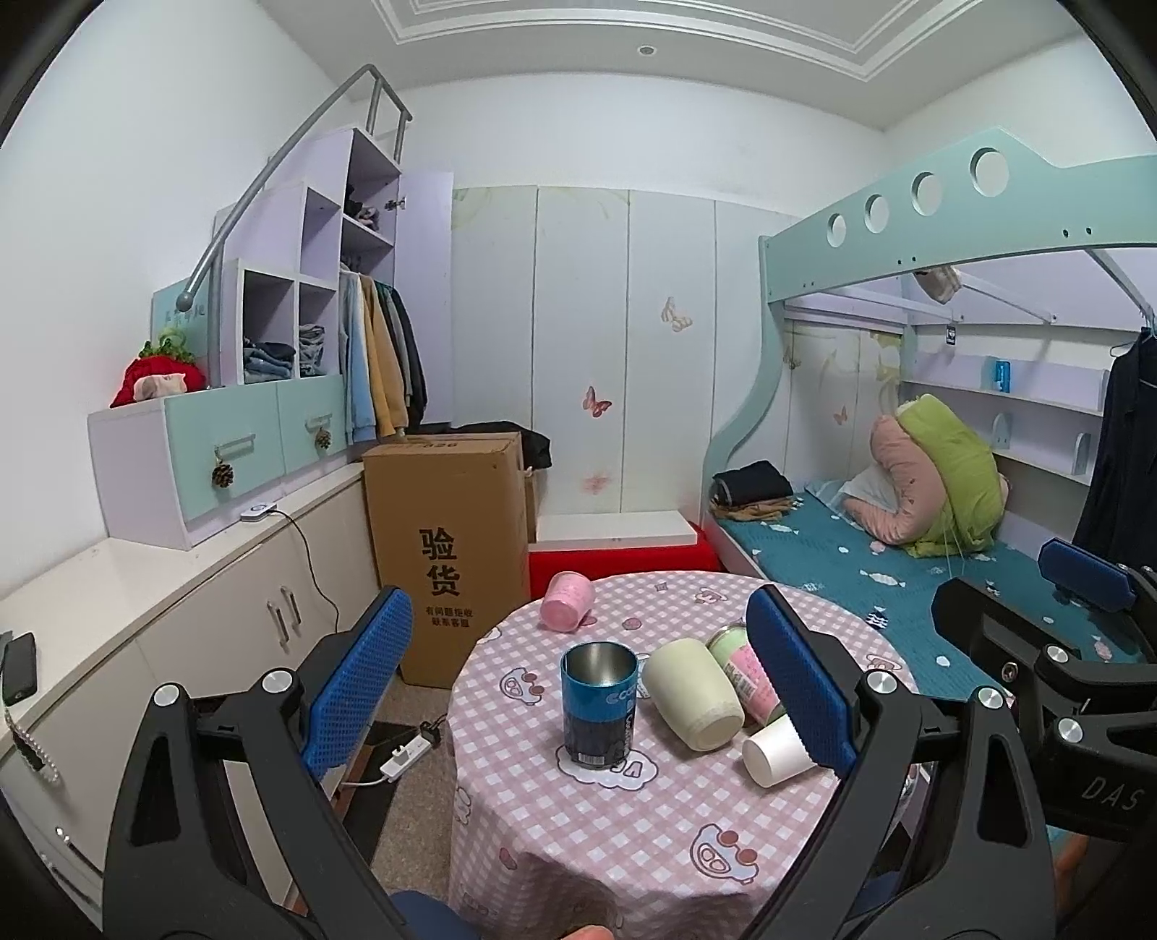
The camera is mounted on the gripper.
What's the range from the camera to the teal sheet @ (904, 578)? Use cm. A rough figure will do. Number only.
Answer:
113
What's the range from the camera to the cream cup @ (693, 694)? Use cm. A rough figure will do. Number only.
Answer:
36
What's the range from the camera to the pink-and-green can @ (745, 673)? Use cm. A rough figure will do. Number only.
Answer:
39
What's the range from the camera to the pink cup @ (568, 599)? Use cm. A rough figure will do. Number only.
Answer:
57
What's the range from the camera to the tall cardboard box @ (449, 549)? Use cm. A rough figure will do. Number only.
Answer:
124
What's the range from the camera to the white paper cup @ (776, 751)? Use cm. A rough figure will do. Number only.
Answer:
29
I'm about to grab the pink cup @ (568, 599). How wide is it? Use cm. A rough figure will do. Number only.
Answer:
7
